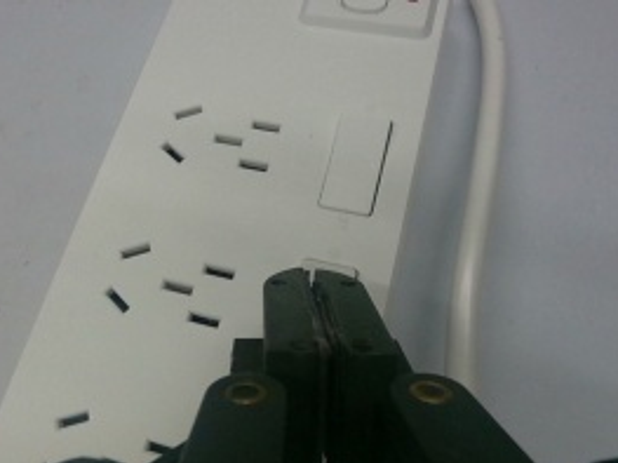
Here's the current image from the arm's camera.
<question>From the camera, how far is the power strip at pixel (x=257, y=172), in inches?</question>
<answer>about 5.4 in</answer>
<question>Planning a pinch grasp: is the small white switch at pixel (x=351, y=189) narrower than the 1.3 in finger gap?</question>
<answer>yep</answer>
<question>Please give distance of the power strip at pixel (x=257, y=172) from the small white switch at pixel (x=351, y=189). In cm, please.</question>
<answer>about 2.5 cm</answer>
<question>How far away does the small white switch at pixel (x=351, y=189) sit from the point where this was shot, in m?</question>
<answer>about 0.132 m</answer>
